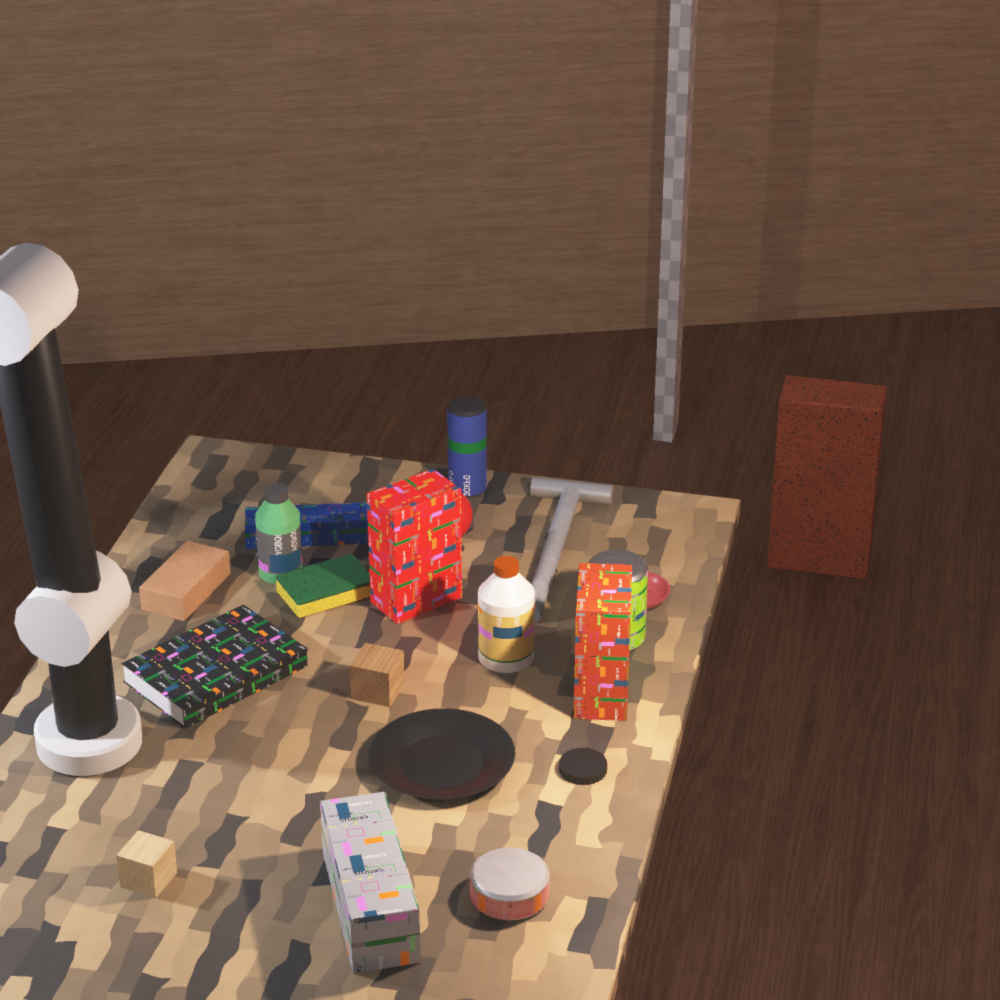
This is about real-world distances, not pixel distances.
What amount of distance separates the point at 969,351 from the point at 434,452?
4.313ft

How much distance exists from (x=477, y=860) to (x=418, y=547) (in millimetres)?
520

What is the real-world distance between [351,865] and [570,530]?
0.804 m

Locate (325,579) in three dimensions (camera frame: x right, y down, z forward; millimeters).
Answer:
(-222, 101, 2986)

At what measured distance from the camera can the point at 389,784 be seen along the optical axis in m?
2.650

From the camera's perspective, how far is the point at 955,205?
215.73 inches

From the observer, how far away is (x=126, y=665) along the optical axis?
9.264 ft

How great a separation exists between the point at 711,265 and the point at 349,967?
10.800 feet

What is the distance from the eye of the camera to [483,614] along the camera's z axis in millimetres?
2829

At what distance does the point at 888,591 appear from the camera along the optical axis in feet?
15.122

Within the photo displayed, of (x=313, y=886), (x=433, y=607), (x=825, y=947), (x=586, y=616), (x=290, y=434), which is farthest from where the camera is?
(x=290, y=434)

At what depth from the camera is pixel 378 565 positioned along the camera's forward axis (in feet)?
9.631

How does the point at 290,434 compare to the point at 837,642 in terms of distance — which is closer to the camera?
the point at 837,642

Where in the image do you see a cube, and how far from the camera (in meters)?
(377,674), 2.779 meters

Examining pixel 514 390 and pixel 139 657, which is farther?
pixel 514 390

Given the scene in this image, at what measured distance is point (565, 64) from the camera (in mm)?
5169

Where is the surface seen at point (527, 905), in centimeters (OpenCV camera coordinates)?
(2.9, 42.8, 247.2)

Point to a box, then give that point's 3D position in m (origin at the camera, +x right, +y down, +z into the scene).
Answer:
(602, 641), at (0.119, 0.164, 2.717)

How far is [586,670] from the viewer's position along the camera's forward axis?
274.0 centimetres
